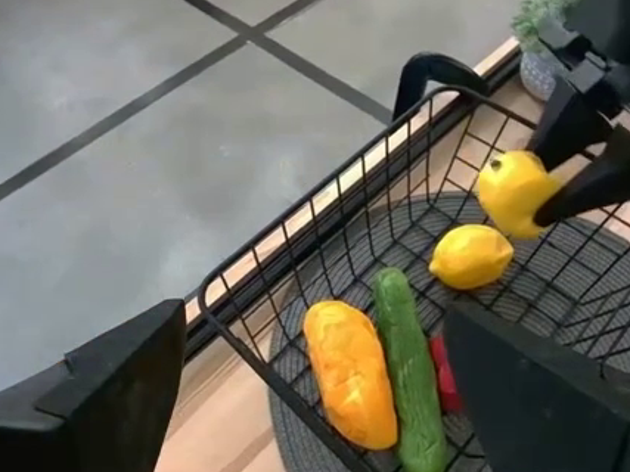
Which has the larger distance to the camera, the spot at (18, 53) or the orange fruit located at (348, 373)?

The spot at (18, 53) is deeper.

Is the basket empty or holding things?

Holding things

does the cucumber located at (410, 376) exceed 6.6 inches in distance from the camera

Yes

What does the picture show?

Black robot grippers are around a black basket on a round grey mat, with yellow, orange, green and red food-like items in view and one yellow item being gripped.

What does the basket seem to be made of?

It seems to be made of black metal wire.

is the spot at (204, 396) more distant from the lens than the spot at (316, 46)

No

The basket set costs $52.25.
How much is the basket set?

The basket set costs $52.25.

